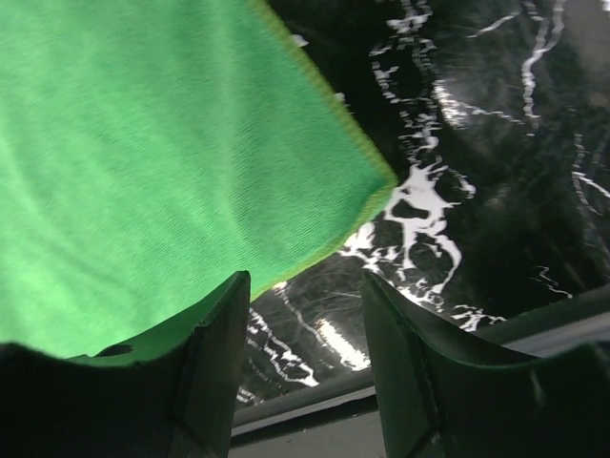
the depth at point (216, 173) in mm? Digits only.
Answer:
180
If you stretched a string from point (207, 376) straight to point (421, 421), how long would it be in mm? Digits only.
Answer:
49
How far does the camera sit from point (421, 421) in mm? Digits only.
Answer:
73
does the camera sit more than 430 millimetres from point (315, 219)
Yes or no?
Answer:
no
